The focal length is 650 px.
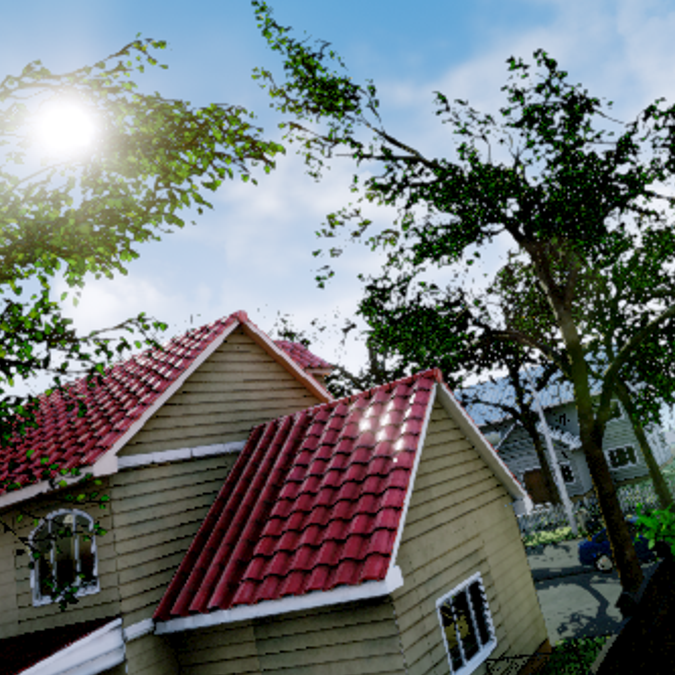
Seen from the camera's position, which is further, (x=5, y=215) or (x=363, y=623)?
(x=363, y=623)

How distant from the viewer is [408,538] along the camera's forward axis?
1210 centimetres

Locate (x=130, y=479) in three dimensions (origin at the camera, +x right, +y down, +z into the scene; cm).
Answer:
(-391, 268, 1407)

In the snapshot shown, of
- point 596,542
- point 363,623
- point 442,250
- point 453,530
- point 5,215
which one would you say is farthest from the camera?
point 596,542

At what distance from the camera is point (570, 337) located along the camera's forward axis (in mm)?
14289

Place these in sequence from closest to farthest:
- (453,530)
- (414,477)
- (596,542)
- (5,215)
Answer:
1. (5,215)
2. (414,477)
3. (453,530)
4. (596,542)

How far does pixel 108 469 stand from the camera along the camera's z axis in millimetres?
13428

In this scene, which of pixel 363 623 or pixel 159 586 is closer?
pixel 363 623

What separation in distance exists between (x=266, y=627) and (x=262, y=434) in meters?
4.97

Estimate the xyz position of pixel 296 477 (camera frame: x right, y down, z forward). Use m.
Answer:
(-0.70, 2.81, 14.20)

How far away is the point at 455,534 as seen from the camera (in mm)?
13443

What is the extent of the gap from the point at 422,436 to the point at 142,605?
604cm

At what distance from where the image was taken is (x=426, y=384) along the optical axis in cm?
1396

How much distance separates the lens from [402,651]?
11058mm

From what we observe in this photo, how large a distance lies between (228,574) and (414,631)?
12.1ft

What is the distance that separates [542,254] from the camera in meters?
14.3

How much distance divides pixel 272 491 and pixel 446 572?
3.98 metres

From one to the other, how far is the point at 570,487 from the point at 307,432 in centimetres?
3115

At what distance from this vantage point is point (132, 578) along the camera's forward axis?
1356cm

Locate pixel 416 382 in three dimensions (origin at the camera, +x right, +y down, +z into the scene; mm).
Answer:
(1814, 913, 14207)

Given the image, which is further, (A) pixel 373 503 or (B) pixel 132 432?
(B) pixel 132 432

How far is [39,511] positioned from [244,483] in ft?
13.1

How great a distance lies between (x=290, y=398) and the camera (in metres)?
18.6
